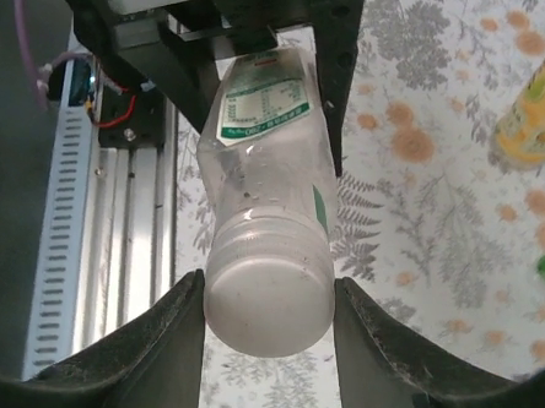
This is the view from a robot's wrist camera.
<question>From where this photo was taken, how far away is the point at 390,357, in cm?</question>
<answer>8.3</answer>
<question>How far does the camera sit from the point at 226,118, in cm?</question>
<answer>21.8</answer>
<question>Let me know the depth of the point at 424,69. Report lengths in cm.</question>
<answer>57.3</answer>
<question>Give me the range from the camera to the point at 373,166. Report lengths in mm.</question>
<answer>514</answer>
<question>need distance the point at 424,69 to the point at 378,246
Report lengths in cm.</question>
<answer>23.8</answer>
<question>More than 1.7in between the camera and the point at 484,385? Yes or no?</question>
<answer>Yes.</answer>
